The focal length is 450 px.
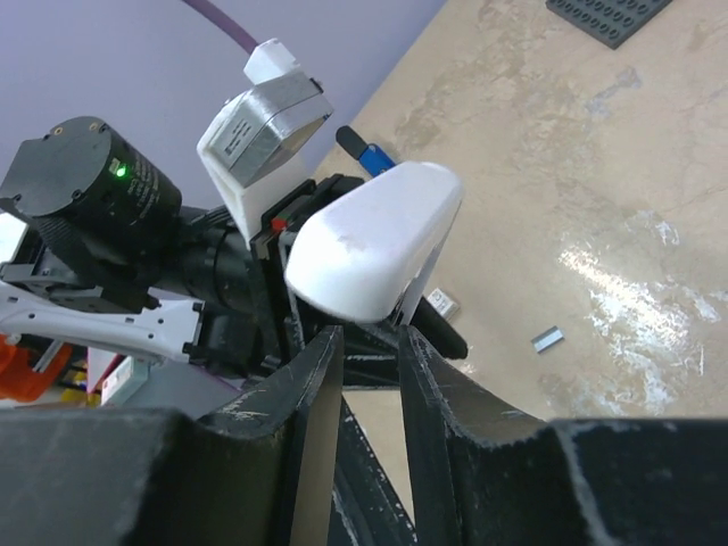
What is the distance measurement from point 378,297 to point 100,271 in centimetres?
21.8

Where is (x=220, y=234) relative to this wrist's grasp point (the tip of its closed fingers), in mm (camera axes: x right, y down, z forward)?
(-83, -43, 99)

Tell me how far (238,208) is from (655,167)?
37.2 cm

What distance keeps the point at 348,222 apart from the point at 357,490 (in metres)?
0.430

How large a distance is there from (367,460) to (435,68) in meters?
0.525

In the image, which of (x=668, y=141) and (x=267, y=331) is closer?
(x=267, y=331)

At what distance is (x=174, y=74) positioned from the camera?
1.983 feet

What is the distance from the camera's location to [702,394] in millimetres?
318

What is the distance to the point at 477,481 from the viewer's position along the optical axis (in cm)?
5.3

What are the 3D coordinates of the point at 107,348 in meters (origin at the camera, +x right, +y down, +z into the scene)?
(-0.302, 0.078, 0.504)

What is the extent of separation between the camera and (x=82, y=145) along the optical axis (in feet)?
0.660

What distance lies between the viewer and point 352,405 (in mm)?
517

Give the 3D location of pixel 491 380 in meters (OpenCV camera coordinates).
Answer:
(0.112, 0.095, 0.422)

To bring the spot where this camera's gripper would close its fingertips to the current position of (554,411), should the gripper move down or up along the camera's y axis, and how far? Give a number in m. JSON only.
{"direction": "down", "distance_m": 0.093}

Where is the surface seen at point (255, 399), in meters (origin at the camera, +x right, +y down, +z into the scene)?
(-0.022, 0.022, 0.083)

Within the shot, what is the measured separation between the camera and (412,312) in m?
0.240

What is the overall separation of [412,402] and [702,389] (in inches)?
12.54

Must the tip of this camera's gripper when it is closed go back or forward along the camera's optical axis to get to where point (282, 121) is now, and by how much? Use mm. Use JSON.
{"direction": "forward", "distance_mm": 23}

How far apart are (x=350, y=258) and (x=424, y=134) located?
539mm

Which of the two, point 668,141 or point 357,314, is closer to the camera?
point 357,314

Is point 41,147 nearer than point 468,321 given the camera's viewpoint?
Yes

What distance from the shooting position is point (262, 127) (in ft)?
0.569

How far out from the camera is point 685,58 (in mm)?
410

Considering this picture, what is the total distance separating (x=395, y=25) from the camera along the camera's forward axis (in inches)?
27.09

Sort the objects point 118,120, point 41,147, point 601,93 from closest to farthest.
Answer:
point 41,147, point 601,93, point 118,120

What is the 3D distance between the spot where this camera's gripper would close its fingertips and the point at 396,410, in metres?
0.351

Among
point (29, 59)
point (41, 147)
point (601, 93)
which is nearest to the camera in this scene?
point (41, 147)
